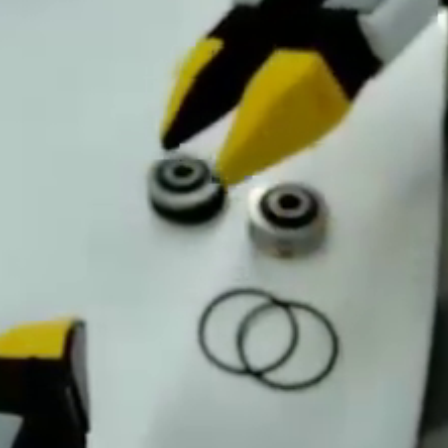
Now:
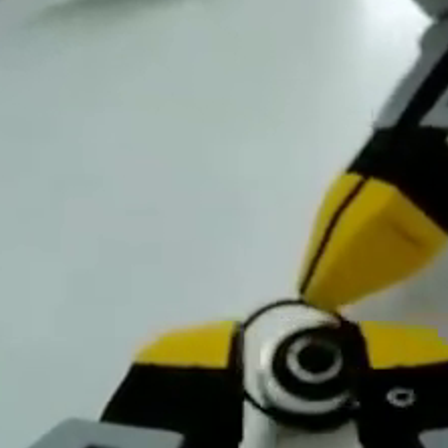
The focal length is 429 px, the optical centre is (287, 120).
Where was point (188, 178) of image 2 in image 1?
[129, 77]
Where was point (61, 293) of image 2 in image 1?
[30, 149]
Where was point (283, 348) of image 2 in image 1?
[167, 168]
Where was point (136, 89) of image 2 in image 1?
[98, 17]
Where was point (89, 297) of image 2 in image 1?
[50, 150]
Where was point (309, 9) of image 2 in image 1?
out of view
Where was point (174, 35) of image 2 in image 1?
out of view
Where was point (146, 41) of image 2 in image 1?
out of view
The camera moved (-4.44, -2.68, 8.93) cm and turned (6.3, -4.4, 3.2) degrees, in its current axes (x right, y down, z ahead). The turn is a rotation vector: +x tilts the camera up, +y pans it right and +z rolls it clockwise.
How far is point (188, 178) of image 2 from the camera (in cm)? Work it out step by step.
In image 1: (129, 77)
Lens distortion: too large to triangulate
Depth ~ 25.7 cm
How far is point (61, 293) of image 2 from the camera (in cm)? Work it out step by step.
In image 1: (30, 149)
Lens distortion: too large to triangulate
Depth ~ 17.7 cm
